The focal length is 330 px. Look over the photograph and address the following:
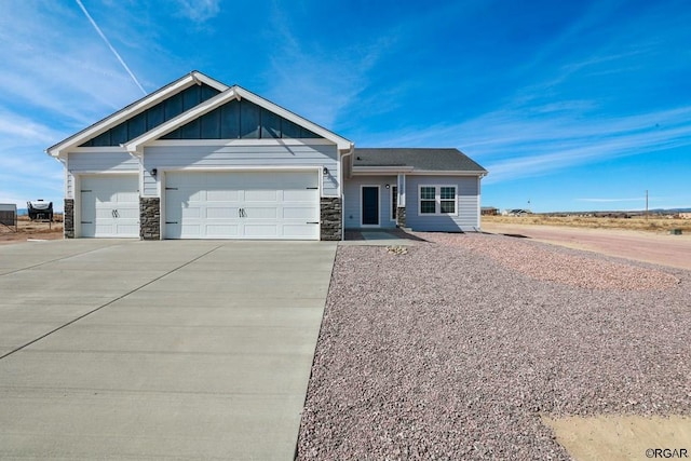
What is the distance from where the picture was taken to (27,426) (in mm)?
2301

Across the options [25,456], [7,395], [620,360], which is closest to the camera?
[25,456]

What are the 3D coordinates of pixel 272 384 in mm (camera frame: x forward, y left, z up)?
(2812, 622, -1318)

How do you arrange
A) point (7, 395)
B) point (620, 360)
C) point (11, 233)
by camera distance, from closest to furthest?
1. point (7, 395)
2. point (620, 360)
3. point (11, 233)

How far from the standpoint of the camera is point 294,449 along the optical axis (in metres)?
2.11

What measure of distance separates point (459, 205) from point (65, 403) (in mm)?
16043

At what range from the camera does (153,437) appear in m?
2.21

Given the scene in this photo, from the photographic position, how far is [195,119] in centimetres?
1009

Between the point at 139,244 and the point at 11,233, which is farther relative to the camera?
the point at 11,233

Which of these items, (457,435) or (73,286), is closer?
(457,435)

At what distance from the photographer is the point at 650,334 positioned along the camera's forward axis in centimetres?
389

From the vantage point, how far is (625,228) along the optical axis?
1172 inches

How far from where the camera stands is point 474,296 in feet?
16.8

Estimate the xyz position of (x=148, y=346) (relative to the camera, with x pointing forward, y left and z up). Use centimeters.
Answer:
(347, 208, -122)

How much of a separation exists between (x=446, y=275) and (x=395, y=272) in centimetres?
95

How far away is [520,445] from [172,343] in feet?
10.8

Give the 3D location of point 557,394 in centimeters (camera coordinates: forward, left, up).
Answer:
(268, -172, -133)

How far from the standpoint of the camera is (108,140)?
37.0 ft

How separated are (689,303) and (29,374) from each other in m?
8.44

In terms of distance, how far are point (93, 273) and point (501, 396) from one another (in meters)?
6.97

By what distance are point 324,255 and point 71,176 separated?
31.7 ft

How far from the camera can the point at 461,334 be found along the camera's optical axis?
377cm

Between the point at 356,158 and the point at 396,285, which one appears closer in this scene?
the point at 396,285
